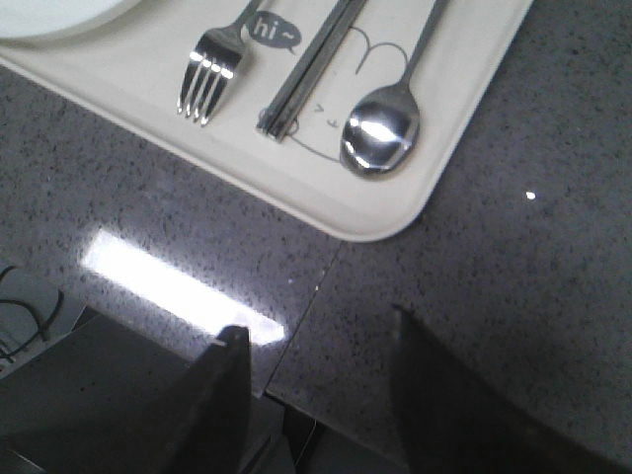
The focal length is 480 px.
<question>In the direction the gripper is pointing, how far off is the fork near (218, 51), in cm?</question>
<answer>16.1 centimetres.</answer>
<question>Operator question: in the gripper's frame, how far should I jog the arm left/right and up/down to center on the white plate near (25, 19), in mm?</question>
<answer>Left: 159 millimetres and up: 82 millimetres.</answer>
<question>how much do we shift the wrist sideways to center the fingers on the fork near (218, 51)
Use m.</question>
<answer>Left: 0.051 metres.</answer>
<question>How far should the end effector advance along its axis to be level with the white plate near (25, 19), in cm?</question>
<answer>18.6 centimetres.</answer>
